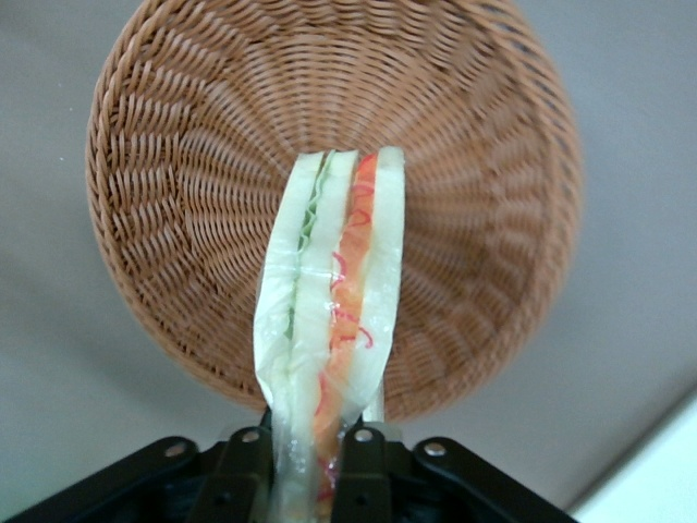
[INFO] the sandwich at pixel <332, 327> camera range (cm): 13.4
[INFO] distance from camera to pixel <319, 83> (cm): 26.5
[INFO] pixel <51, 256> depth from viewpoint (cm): 34.8
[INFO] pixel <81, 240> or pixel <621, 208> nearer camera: pixel <621, 208>
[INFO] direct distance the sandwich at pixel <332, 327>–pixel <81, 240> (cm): 29.8
